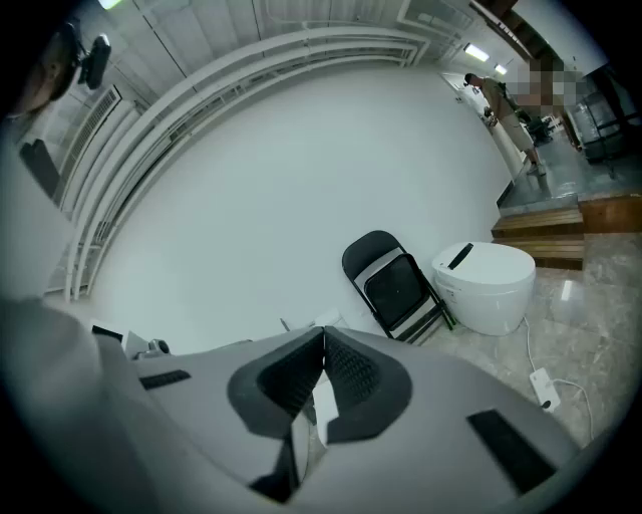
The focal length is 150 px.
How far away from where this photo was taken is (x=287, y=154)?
1046 millimetres

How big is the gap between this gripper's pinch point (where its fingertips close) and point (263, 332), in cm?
116.4

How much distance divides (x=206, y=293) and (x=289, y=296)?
2.202ft

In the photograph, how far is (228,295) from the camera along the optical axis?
1.018 metres

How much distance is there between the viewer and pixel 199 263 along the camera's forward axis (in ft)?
3.260

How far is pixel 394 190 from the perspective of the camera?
110.0 centimetres

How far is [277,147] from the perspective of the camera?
1.039 meters

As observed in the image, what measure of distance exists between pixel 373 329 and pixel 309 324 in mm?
507

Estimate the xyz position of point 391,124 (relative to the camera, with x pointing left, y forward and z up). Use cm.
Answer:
(-65.8, 109.4, 120.2)

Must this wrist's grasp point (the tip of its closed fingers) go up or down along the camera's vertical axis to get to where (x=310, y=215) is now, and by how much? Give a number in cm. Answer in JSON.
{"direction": "up", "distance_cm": 32.5}

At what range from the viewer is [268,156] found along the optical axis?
3.395 feet

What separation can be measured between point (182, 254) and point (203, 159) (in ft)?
2.717

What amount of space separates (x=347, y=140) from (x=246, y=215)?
100.9 cm

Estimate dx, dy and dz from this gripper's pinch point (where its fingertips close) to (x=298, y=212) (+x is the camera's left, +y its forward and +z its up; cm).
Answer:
(15.7, 95.1, 34.7)

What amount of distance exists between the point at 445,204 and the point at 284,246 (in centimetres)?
145.9

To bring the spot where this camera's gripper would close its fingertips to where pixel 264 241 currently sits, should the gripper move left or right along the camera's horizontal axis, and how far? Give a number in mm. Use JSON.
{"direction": "left", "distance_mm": 399}

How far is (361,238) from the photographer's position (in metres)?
1.066

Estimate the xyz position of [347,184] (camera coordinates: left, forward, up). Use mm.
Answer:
(-197, 1078, 522)

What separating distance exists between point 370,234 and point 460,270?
637mm

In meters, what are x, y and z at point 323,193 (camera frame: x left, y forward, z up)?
(-0.016, 1.069, 0.441)

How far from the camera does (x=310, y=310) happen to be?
1.064 m

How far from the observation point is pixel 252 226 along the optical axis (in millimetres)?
1033
